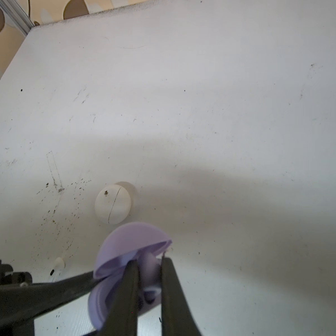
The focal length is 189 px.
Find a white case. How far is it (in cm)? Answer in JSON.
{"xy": [112, 204], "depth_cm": 24.2}
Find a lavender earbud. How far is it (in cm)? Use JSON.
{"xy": [150, 292], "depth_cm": 9.7}
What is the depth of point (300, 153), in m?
0.218
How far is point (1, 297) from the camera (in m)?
0.091
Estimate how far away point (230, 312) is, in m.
0.183
